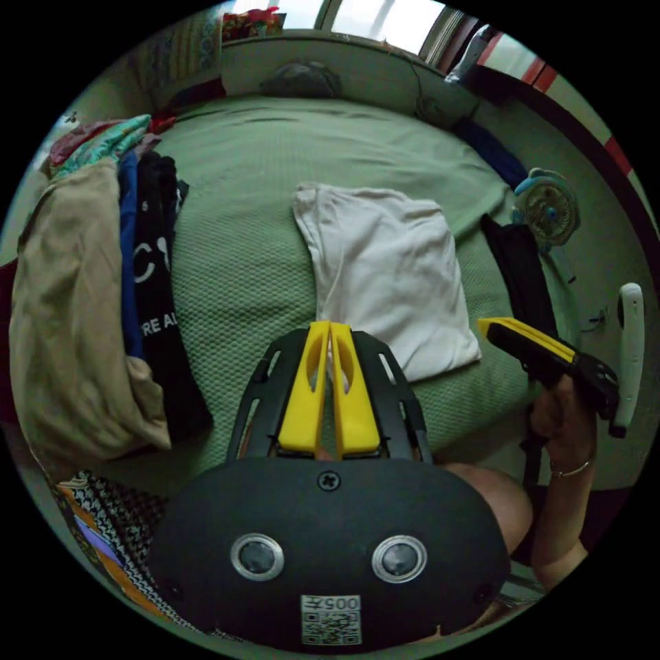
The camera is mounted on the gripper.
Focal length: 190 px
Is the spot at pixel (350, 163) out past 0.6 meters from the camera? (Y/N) N.
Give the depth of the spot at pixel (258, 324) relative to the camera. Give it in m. 0.214 meters.
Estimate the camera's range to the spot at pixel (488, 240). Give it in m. 0.326 meters.
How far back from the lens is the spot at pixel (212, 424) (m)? 0.187 meters.
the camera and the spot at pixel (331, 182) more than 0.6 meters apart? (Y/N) N.
